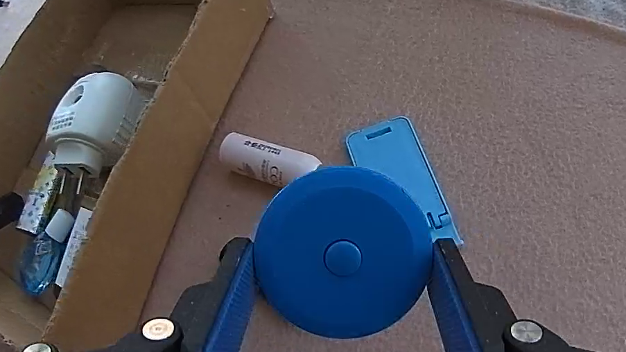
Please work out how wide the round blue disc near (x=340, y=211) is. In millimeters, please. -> 48 millimeters
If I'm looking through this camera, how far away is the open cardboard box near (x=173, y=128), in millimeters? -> 203 millimeters
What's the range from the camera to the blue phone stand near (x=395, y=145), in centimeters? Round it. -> 22 centimeters
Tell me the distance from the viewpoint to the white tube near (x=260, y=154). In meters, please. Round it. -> 0.21 meters
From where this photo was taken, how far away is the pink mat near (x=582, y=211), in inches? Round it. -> 7 inches
